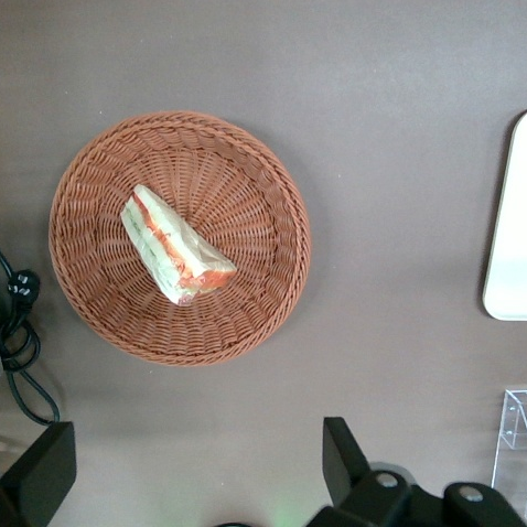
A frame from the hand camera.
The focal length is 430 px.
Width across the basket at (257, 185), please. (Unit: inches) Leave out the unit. 11.6
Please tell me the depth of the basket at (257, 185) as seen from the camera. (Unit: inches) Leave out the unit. 19.9
